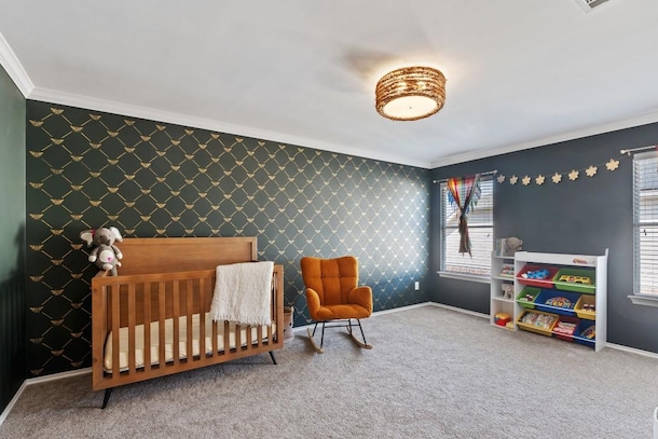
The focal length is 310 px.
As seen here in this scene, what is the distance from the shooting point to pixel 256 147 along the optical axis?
3396 millimetres

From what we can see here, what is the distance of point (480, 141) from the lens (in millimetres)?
3790

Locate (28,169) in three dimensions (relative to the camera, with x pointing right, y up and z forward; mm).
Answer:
(-2327, 382, 2378)

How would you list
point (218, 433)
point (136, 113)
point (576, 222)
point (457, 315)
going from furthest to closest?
point (457, 315)
point (576, 222)
point (136, 113)
point (218, 433)

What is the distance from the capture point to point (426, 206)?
4897 millimetres

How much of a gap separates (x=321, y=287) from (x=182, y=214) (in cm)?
160

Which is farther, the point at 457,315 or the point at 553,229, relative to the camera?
the point at 457,315

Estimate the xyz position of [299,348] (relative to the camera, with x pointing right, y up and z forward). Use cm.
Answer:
(-29, -128, 301)

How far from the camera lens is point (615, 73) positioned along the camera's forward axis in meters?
2.16

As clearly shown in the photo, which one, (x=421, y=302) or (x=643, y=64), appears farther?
(x=421, y=302)

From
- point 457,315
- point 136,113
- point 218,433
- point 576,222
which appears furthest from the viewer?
point 457,315

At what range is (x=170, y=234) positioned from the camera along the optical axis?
292 centimetres

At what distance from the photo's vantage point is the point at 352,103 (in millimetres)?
2678

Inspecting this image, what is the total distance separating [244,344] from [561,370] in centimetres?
266

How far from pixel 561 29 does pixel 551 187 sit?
241 centimetres

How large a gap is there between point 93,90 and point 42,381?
231 cm

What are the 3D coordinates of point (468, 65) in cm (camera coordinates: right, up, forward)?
(93, 103, 205)

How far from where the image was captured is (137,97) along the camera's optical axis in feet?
8.46

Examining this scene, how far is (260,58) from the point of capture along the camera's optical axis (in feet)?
6.54

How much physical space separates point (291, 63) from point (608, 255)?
3.60m

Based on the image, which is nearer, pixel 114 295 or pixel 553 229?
pixel 114 295

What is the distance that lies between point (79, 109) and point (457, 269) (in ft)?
15.7

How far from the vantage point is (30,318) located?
2.35m
